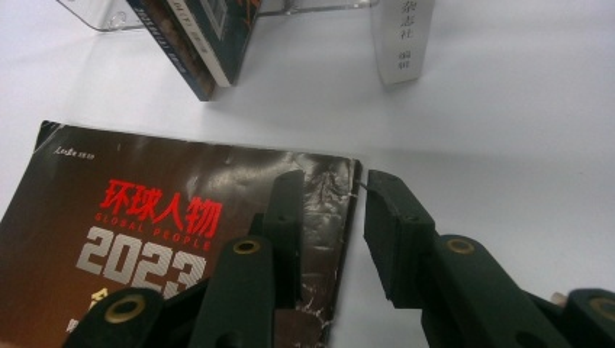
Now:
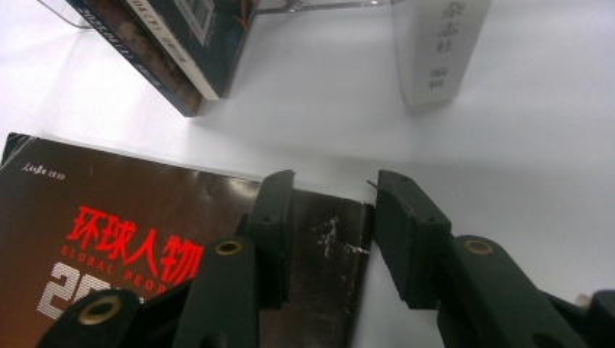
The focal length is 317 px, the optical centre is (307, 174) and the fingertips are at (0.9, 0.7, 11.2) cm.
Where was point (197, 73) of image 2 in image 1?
[215, 62]
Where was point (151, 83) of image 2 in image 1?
[178, 70]
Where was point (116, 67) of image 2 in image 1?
[134, 64]
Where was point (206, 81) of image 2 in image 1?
[221, 70]
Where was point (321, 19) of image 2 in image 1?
[312, 20]
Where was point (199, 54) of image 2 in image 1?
[217, 46]
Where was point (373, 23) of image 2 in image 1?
[355, 23]
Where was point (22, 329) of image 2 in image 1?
[64, 283]
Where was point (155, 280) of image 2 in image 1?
[182, 233]
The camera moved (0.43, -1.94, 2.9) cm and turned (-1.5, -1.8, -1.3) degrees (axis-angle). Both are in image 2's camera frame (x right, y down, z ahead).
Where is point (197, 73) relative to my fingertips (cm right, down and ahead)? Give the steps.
Same point in image 1: (215, 62)
Lens distortion: small
With the camera's turn undone = (215, 62) rotated by (1.5, 1.8, 1.3) degrees = (228, 52)
Parallax in x = 228 - 197 = 31 px
Pixels from centre = 228 - 307 = -79 px
Depth = (focal length · move right - pixels from centre · move ahead) / parallax = (317 · 0.43 - (-79) · 2.9) / 31 = (136.31 - (-229.1)) / 31 = 365.41 / 31 = 11.8 cm
Right of the camera = (x - centre x) · depth / focal length = (197 - 307) · 11.8 / 317 = -4.1 cm
Down from the camera = (y - centre y) · depth / focal length = (73 - 174) · 11.8 / 317 = -3.8 cm
Offset = (right, down, depth) - fingertips = (-4.1, -3.8, 11.8) - (0.9, 0.7, 11.2) = (-5.0, -4.5, 0.6) cm
Between the fingers? no
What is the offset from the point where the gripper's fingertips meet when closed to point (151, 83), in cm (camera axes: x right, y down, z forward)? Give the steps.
Same point in image 1: (178, 70)
Lens distortion: small
With the camera's turn undone = (178, 70) rotated by (1.5, 1.8, 1.3) degrees = (191, 59)
Parallax in x = 191 - 151 = 40 px
Pixels from centre = 191 - 307 = -116 px
Depth = (focal length · move right - pixels from centre · move ahead) / parallax = (317 · 0.43 - (-116) · 2.9) / 40 = (136.31 - (-336.4)) / 40 = 472.71 / 40 = 11.8 cm
Right of the camera = (x - centre x) · depth / focal length = (151 - 307) · 11.8 / 317 = -5.8 cm
Down from the camera = (y - centre y) · depth / focal length = (83 - 174) · 11.8 / 317 = -3.4 cm
Offset = (right, down, depth) - fingertips = (-5.8, -3.4, 11.8) - (0.9, 0.7, 11.2) = (-6.7, -4.1, 0.6) cm
Between the fingers? no
